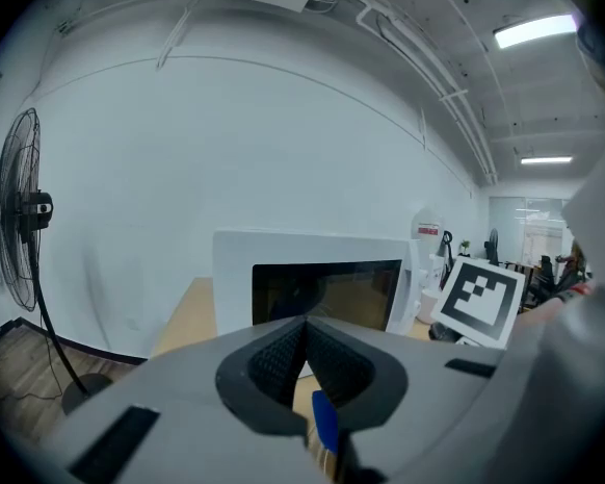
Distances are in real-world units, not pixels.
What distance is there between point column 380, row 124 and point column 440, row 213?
Roughly 113.0 cm in a straight line.
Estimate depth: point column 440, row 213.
About 135.5 cm.
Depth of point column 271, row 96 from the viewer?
85.0 cm, roughly.
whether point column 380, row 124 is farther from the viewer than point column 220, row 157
Yes.
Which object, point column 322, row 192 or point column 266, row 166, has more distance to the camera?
That's point column 322, row 192.
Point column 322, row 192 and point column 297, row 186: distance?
18.1 cm or so.
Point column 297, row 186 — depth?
Maybe 95.8 cm.
